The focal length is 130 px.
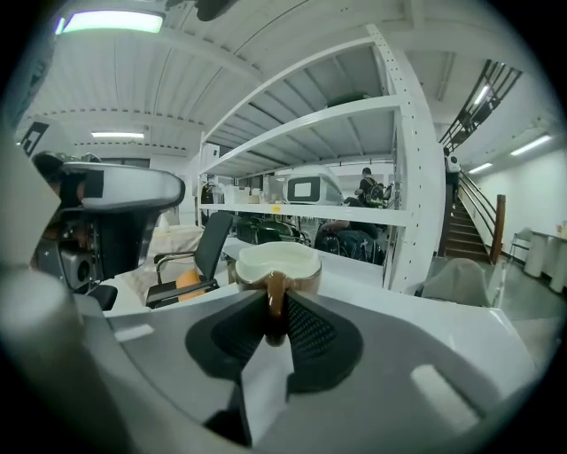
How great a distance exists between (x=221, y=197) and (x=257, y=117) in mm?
4371

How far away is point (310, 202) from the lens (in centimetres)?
72.1

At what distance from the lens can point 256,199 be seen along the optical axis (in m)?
1.355

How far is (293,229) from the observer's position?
1.064 meters

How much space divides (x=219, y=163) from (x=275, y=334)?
1312 mm

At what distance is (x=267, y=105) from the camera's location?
84.2cm

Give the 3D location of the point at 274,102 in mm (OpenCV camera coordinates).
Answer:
(-54, -938, 814)

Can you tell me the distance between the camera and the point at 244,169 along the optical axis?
1417mm

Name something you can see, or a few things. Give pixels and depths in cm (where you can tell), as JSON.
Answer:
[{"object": "white shelving rack", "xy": [407, 176]}, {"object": "white appliance", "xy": [310, 187], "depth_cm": 71.2}, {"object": "brown handle", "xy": [275, 301], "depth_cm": 10.3}]

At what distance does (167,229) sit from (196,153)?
4096 mm

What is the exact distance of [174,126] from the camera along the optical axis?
1975 mm

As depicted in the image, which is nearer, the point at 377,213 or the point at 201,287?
the point at 377,213

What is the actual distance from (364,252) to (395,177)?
688mm

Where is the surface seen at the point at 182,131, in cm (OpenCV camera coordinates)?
(-235.8, -223.5, 239.2)

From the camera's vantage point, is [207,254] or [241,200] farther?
[241,200]

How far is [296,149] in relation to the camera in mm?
881

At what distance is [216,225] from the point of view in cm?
78.3
